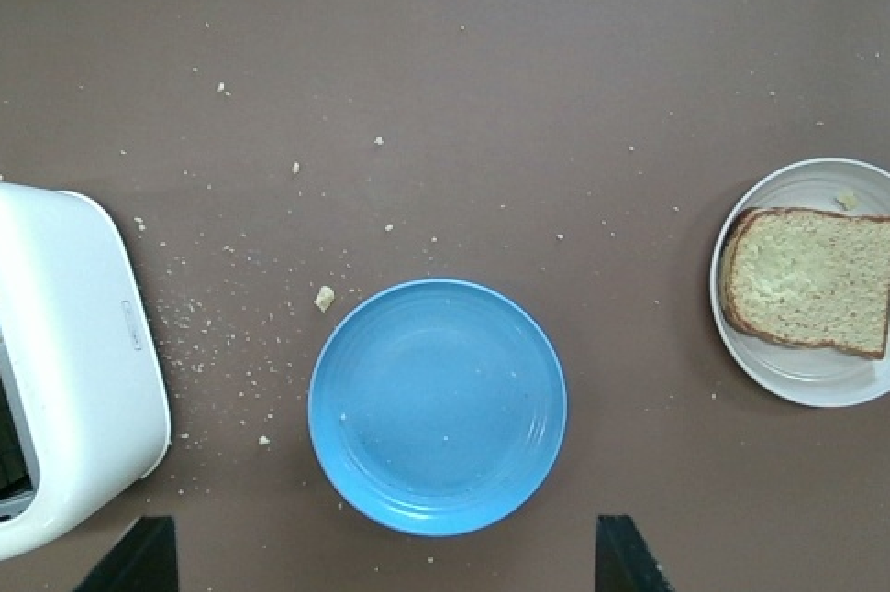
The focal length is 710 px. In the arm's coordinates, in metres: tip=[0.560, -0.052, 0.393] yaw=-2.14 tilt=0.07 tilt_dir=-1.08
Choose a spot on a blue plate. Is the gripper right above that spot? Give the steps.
Blue plate: at (437, 391)
Going straight down, the gripper lands at: (404, 328)
Gap right in the image ≈ 0.025 m
Gap up in the image ≈ -0.050 m
Image right, in the arm's axes = (cos(yaw), sin(yaw)) = (cos(-2.14), sin(-2.14)) = (-0.539, -0.842)
Image up, in the arm's axes = (-sin(yaw), cos(yaw)) = (0.842, -0.539)
Move = gap right · image right + gap up · image up = 0.025 · (-0.539, -0.842) + (-0.050) · (0.842, -0.539) = (-0.056, 0.006) m
Target = tip + move = (0.560, -0.052) + (-0.056, 0.006) = (0.504, -0.046) m
Length of the move = √((-0.056)² + 0.006²) = 0.056 m
Lined up (within 0.02 m)? 0.056 ≥ 0.02, so no
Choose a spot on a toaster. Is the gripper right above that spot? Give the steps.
Toaster: at (6, 277)
Going straight down, the gripper lands at: (404, 328)
Gap right in the image ≈ -0.220 m
Gap up in the image ≈ 0.053 m
Image right, in the arm's axes = (cos(yaw), sin(yaw)) = (cos(-2.14), sin(-2.14)) = (-0.539, -0.842)
Image up, in the arm's axes = (-sin(yaw), cos(yaw)) = (0.842, -0.539)
Move = gap right · image right + gap up · image up = -0.220 · (-0.539, -0.842) + 0.053 · (0.842, -0.539) = (0.163, 0.157) m
Target = tip + move = (0.560, -0.052) + (0.163, 0.157) = (0.723, 0.105) m
Length of the move = √(0.163² + 0.157²) = 0.226 m
Lined up (within 0.02 m)? 0.226 ≥ 0.02, so no
